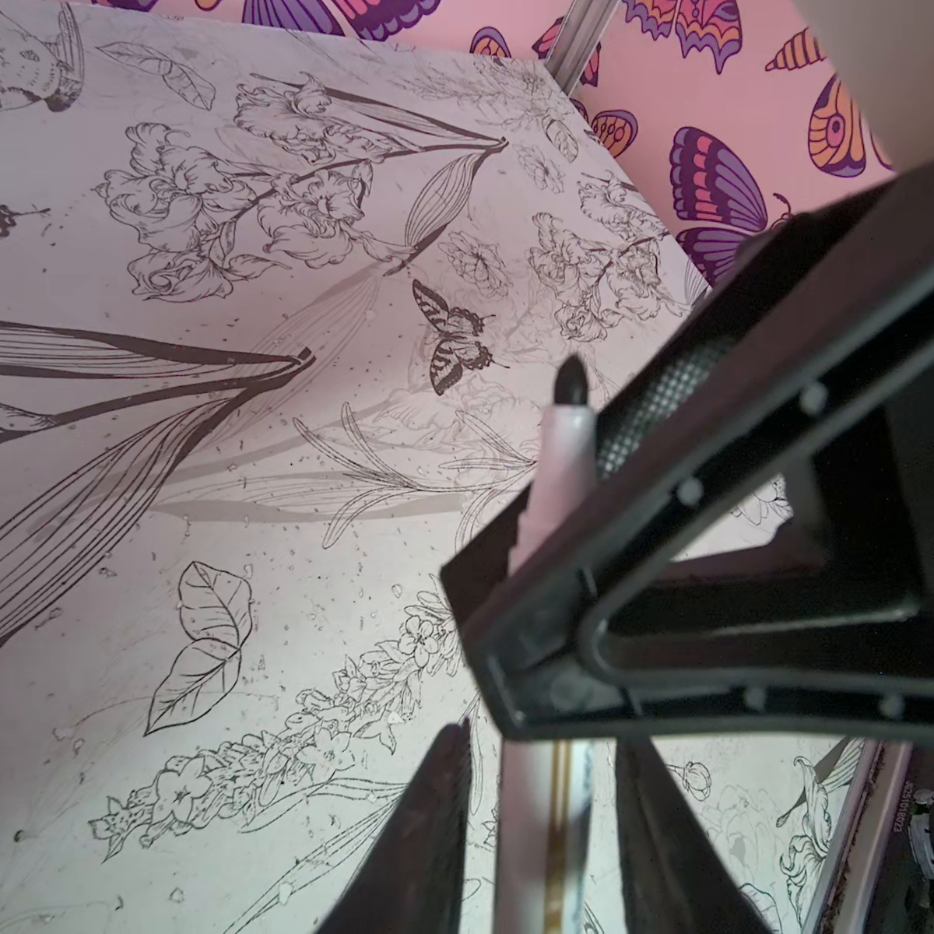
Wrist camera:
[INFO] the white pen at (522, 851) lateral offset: 0.2 cm left.
